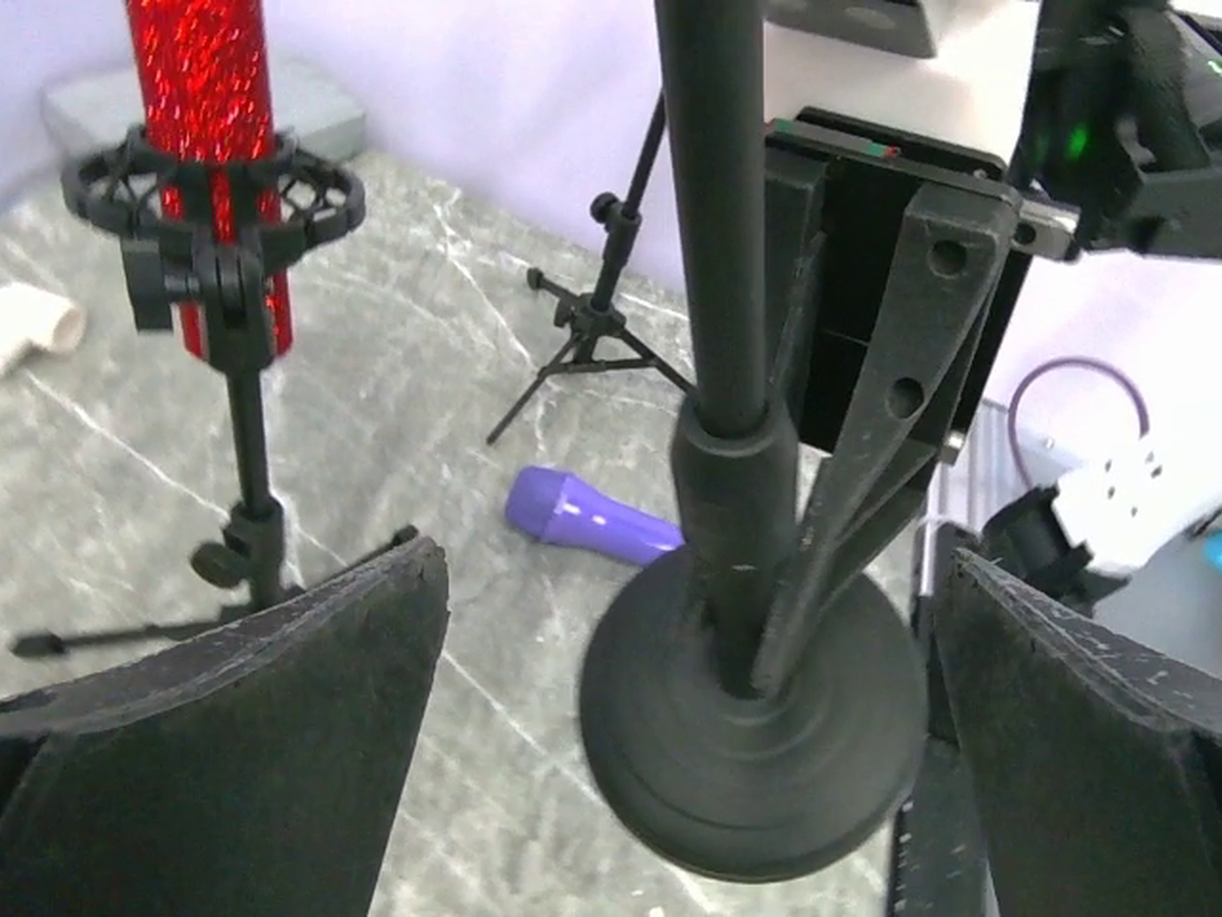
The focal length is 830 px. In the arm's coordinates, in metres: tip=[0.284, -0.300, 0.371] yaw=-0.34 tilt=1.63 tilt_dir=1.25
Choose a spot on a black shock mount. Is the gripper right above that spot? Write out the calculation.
Black shock mount: at (214, 191)
Where the gripper would land: (691, 560)
Offset right in the picture ≈ -0.154 m
Offset up in the picture ≈ 0.169 m
Picture right, in the arm's axes = (cos(yaw), sin(yaw)) = (cos(-0.34), sin(-0.34)) = (0.943, -0.333)
Picture up, in the arm's axes = (-sin(yaw), cos(yaw)) = (0.333, 0.943)
Move = offset right × picture right + offset up × picture up = -0.154 × (0.943, -0.333) + 0.169 × (0.333, 0.943) = (-0.089, 0.211) m
New position = tip + move = (0.284, -0.300) + (-0.089, 0.211) = (0.195, -0.089) m
Distance to move = √((-0.089)² + 0.211²) = 0.229 m
Lined up (within 0.02 m)? 0.229 ≥ 0.02, so no
